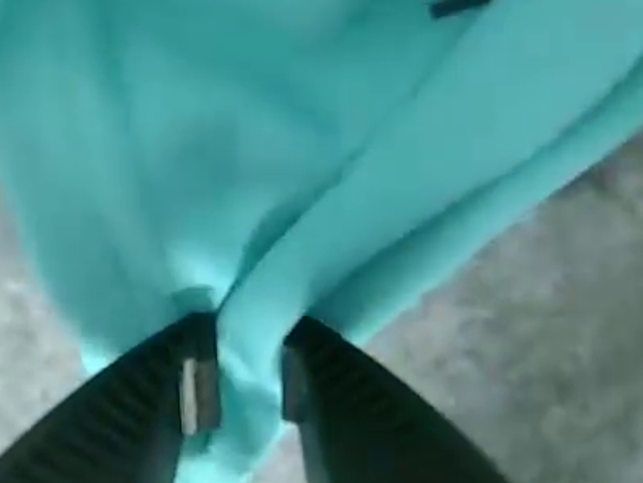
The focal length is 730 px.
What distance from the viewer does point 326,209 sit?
10.6 cm

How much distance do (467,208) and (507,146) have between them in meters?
0.012

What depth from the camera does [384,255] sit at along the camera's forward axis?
113mm

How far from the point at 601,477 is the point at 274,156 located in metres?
0.102

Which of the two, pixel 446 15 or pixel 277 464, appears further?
pixel 277 464

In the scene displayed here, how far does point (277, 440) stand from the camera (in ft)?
0.440

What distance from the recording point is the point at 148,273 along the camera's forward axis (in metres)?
0.111

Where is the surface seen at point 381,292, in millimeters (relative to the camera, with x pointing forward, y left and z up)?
(117, -9, -8)

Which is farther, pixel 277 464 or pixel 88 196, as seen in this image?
pixel 277 464

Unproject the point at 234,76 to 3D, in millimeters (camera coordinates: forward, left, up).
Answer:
(97, 12, 22)

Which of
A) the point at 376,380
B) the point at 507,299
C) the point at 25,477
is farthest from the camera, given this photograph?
the point at 507,299

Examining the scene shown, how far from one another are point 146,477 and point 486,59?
69 millimetres

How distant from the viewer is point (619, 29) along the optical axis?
0.314ft

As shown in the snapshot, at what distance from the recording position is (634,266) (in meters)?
0.131

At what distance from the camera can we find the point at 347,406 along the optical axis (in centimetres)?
10.4

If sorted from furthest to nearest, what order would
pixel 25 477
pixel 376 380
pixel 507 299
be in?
1. pixel 507 299
2. pixel 376 380
3. pixel 25 477

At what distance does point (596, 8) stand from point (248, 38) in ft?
0.144

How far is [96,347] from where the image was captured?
115 mm

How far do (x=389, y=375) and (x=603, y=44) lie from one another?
2.12 inches

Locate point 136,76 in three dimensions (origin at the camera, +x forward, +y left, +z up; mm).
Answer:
(95, 25, 22)

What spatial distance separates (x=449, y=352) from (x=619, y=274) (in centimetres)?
3.2

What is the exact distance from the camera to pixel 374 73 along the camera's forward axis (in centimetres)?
10.1

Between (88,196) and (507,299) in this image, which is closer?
(88,196)
